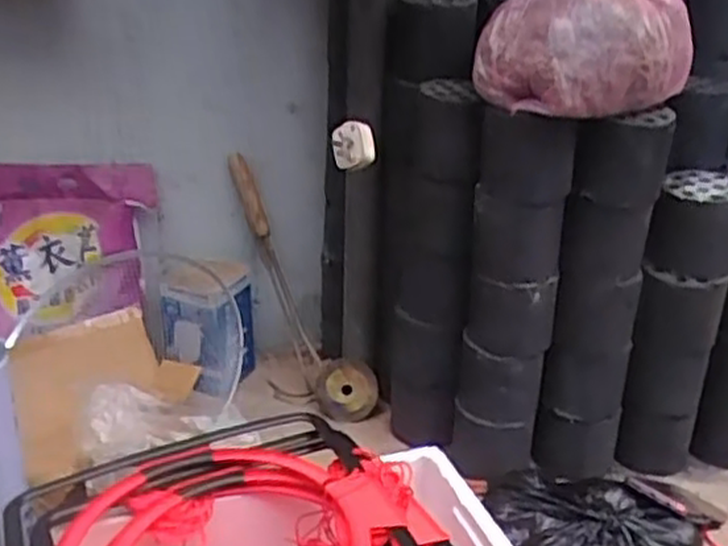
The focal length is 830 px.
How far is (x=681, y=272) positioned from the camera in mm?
980

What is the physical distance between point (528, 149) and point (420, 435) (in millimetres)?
449

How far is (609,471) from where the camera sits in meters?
1.097

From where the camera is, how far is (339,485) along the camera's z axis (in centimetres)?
80.1

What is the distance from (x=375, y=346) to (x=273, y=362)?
0.181 metres

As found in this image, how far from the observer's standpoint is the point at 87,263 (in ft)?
4.060

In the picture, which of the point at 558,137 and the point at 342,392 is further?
the point at 342,392

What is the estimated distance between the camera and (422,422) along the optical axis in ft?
3.706

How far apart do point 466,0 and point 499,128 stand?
0.640 ft

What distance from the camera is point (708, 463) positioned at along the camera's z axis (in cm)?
111.3

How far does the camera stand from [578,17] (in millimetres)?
808

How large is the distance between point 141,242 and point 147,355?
0.195m

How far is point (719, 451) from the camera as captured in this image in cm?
111.2

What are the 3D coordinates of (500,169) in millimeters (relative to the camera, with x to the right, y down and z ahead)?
(149, -113, 902)

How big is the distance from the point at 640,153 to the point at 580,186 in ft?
0.235

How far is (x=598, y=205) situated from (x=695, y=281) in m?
0.168

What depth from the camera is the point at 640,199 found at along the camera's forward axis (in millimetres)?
929

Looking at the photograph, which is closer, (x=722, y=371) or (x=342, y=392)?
(x=722, y=371)

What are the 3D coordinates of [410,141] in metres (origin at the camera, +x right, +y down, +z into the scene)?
(0.057, -0.160, 1.008)

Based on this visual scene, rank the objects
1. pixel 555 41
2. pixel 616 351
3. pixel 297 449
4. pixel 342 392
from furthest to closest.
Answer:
pixel 342 392 → pixel 616 351 → pixel 297 449 → pixel 555 41

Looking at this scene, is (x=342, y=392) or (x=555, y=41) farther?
(x=342, y=392)

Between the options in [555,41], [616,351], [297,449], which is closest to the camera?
[555,41]

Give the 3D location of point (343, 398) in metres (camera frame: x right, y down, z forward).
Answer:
(-0.030, 0.185, 1.214)
